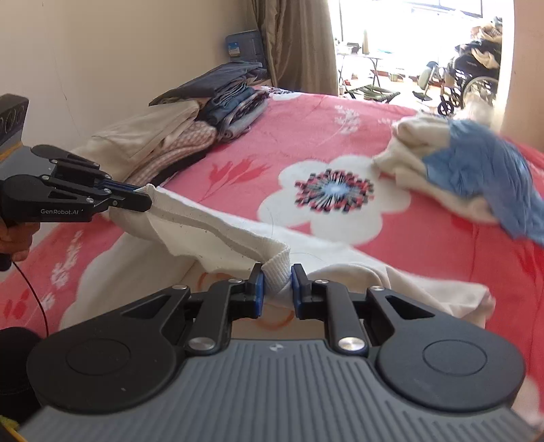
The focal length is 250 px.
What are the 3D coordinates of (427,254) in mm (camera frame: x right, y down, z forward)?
(206, 51, 301)

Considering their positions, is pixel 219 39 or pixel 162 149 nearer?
pixel 162 149

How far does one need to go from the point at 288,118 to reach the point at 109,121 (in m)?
1.008

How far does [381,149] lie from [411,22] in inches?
110.43

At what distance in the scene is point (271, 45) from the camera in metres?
1.436

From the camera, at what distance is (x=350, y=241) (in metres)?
0.339

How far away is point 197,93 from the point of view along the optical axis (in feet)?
1.751

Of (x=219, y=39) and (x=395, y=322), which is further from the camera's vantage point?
(x=219, y=39)

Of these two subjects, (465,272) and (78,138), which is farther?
(78,138)

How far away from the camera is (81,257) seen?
37.8cm

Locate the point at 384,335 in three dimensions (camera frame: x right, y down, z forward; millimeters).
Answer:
(33, 36, 66)

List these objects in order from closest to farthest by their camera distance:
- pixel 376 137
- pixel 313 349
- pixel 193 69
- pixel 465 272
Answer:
1. pixel 313 349
2. pixel 465 272
3. pixel 376 137
4. pixel 193 69

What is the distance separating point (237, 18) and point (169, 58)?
66.8 cm

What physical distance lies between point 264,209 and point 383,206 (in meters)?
0.194

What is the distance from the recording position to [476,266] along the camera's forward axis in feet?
0.879

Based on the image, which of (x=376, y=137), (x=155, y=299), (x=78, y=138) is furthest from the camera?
(x=78, y=138)

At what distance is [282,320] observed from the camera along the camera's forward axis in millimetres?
257

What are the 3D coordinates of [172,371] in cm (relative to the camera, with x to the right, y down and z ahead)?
(-2.3, 3.5, 4.5)

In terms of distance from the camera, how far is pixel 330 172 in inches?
18.69

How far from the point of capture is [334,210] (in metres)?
0.387

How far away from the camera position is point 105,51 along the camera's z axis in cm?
84.9

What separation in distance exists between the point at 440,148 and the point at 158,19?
155.1 centimetres

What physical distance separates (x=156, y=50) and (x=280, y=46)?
83.4 centimetres
